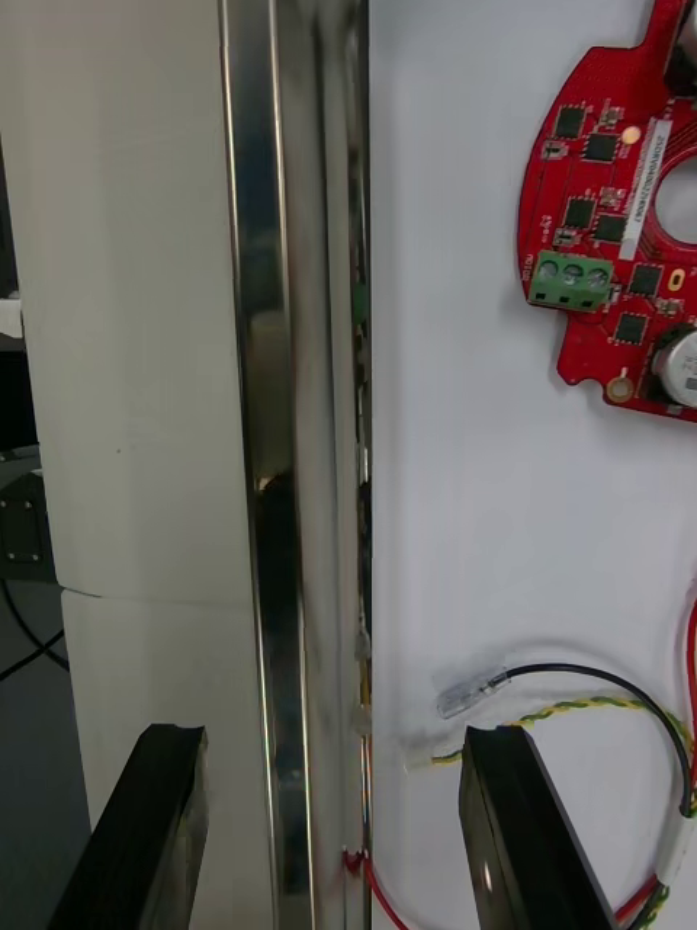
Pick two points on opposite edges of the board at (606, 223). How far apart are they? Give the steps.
True span ≈ 7.4 cm
Edge pixels: (606, 48), (606, 401)
Span in pixels = 401 - 48 = 353 px
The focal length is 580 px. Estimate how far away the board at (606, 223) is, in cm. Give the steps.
Distance = focal length · true span / span in pixels = 580 · 7.4 / 353 = 12.2 cm
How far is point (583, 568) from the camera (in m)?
0.146
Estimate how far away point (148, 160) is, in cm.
14.3
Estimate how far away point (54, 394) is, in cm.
16.3
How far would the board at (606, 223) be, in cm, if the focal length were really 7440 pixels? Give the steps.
Distance = focal length · true span / span in pixels = 7440 · 7.4 / 353 = 156.0 cm
